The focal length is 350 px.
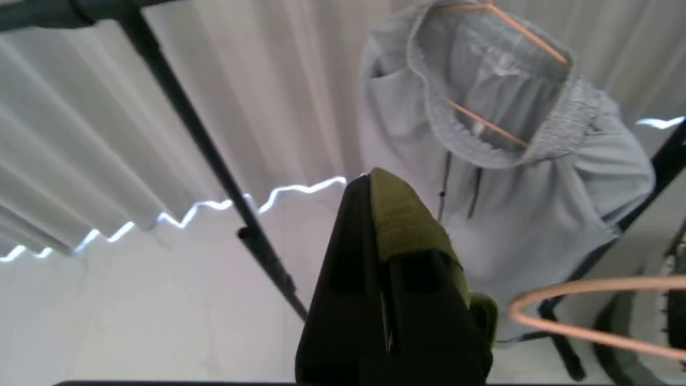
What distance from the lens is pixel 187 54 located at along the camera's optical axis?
1036 mm

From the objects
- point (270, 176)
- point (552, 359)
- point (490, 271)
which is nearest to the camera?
point (490, 271)

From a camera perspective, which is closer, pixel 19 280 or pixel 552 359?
pixel 552 359

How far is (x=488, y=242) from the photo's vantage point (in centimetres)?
52.1

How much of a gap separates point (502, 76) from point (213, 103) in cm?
101.9

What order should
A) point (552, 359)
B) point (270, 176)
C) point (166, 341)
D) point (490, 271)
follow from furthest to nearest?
point (270, 176)
point (166, 341)
point (552, 359)
point (490, 271)

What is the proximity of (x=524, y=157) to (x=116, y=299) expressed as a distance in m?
1.602

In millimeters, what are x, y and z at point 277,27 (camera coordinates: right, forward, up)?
(-188, 1021, 491)

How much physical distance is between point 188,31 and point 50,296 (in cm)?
129.4

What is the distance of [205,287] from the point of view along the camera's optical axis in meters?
1.390

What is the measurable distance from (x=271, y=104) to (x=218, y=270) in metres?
0.714

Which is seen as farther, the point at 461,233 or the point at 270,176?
the point at 270,176

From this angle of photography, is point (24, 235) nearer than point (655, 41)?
No

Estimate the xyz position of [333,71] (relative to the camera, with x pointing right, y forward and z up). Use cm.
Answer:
(-2.2, 114.7, 40.5)

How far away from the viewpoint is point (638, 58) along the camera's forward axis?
1.219 m

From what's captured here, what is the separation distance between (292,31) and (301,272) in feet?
2.841

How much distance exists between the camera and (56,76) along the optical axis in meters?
1.031

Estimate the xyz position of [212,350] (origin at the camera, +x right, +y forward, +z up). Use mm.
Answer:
(-455, 1230, -556)

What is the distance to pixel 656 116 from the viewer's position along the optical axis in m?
1.482

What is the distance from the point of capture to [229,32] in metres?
1.018

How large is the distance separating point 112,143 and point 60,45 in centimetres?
35.3

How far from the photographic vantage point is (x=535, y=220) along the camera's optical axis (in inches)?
15.97

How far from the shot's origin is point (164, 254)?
152.1 cm
